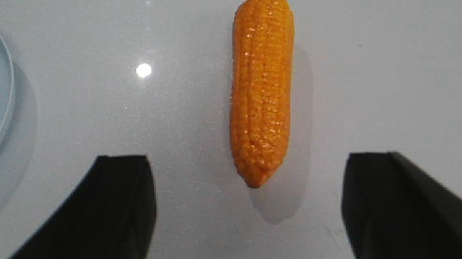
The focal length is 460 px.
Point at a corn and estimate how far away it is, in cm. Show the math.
Location: (263, 21)
Opposite edges: (232, 90), (289, 92)
Size in pixels = √((289 - 232)² + (92 - 90)²) = 57 px
Physical size ≈ 3.7 cm
Distance = focal length × physical size / size in pixels = 460 × 3.7 / 57 = 29.9 cm
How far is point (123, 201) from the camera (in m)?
0.090
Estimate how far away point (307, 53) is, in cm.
34.8
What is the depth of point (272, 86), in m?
0.291
